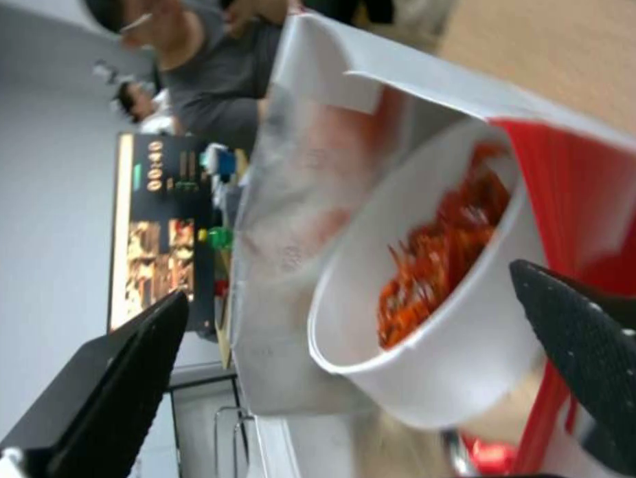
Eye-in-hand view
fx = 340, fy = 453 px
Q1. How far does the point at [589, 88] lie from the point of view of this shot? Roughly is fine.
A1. About 14 in

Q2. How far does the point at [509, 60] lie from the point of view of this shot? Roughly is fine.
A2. About 16 in

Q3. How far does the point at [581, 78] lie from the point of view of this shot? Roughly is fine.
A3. About 14 in

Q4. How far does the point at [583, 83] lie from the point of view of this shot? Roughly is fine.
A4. About 14 in

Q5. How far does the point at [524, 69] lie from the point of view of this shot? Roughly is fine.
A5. About 16 in

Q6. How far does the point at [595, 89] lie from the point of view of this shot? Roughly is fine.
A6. About 13 in

